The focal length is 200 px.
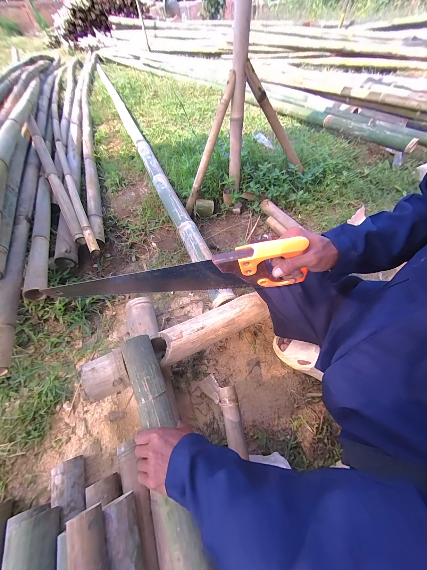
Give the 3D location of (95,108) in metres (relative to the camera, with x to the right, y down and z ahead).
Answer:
(-1.070, -1.597, 1.791)

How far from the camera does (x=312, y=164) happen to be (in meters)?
1.087

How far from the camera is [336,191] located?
1092 millimetres

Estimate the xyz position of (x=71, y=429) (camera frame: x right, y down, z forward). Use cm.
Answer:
(-35.6, 36.3, 49.5)

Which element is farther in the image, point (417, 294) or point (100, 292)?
point (100, 292)

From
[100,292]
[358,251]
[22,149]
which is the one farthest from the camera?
[22,149]

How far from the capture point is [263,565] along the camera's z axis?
0.168 metres

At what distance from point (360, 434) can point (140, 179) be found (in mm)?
1357

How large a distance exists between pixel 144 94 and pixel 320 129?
1.631 meters

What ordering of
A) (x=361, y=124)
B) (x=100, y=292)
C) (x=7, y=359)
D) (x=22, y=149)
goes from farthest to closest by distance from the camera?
(x=361, y=124) > (x=22, y=149) > (x=7, y=359) > (x=100, y=292)

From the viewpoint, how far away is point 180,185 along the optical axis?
1.017m

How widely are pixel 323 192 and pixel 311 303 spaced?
3.074ft

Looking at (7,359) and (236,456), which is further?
(7,359)

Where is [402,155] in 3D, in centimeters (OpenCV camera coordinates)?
(117.9, -80.8, 123.3)

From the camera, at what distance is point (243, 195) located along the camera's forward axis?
1038 millimetres

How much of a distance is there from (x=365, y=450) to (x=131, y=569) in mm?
409

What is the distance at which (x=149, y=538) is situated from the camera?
360mm

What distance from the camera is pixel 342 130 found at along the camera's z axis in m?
1.305

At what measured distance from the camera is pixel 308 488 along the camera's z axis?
20.4 centimetres

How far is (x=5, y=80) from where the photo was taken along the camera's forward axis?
1.452 metres

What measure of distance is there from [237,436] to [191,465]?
0.407ft

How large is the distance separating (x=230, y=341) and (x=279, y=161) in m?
0.977

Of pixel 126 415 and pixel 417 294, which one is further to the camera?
pixel 126 415
